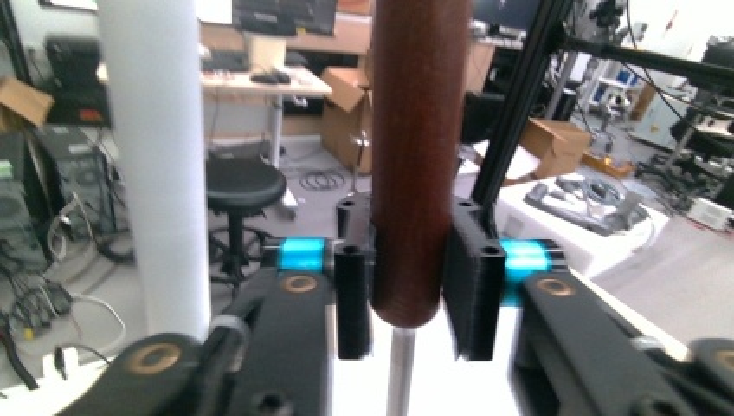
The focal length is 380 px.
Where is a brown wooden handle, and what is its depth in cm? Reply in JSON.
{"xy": [421, 26], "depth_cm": 7.5}
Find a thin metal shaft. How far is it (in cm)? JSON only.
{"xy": [404, 335], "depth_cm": 10.0}
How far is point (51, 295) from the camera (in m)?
1.23
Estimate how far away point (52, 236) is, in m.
1.31
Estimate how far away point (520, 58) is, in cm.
128.5
